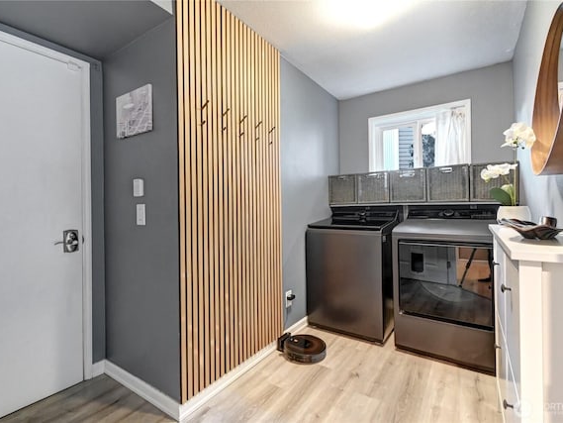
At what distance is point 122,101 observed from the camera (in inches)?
79.4

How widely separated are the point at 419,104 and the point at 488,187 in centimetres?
123

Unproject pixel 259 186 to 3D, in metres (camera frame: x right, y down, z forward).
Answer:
(-0.18, -0.20, 2.30)

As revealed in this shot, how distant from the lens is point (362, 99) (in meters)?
3.49

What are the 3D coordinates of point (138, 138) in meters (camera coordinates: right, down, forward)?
(-0.97, -0.50, 1.92)

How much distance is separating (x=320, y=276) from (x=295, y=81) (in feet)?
6.52

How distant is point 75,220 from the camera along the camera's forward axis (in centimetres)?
205

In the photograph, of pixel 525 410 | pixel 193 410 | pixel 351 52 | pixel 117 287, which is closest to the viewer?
pixel 525 410

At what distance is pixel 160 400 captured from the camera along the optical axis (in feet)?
5.76

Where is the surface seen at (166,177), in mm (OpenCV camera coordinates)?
(-704, -207, 1728)

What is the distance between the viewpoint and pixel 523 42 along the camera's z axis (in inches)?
78.3

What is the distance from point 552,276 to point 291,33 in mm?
2283

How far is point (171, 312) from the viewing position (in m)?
1.70

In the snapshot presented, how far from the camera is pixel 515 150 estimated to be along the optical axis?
8.00 ft

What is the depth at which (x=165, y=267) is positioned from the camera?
1738 mm

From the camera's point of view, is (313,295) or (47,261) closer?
(47,261)

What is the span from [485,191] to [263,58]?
228 cm

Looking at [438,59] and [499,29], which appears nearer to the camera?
[499,29]

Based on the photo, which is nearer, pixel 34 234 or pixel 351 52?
pixel 34 234

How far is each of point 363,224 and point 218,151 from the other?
1636 mm

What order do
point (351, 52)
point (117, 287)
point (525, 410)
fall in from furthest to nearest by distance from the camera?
point (351, 52) → point (117, 287) → point (525, 410)

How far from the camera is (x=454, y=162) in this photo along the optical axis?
9.64ft

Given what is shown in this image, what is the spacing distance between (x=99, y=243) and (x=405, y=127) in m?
3.35
